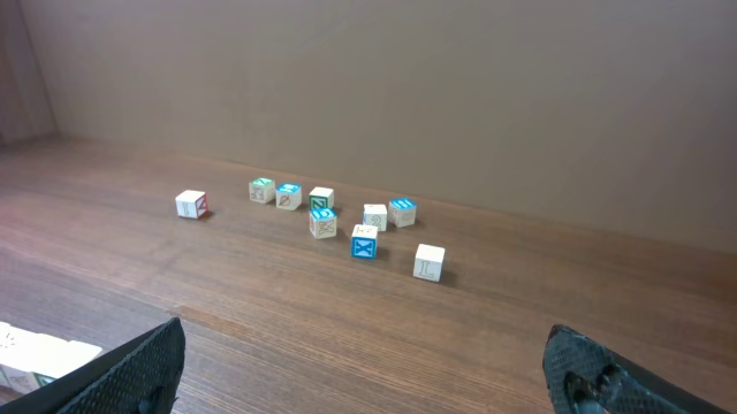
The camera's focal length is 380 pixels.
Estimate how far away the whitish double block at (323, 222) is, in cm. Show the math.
Real size ≈ 3.8 cm
Opposite edges: (323, 208), (323, 237)
Apparent size = 237 - 208 = 29 px
Depth = focal length * real size / apparent size = 380 * 3.8 / 29 = 49.8 cm
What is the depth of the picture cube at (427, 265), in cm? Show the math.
Real size ≈ 3.7 cm
Opposite edges: (425, 278), (431, 247)
Apparent size = sqrt((431 - 425)^2 + (278 - 247)^2) = 32 px
Depth = focal length * real size / apparent size = 380 * 3.7 / 32 = 43.9 cm
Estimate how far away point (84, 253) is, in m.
0.441
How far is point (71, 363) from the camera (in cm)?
26.8
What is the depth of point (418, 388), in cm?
29.8
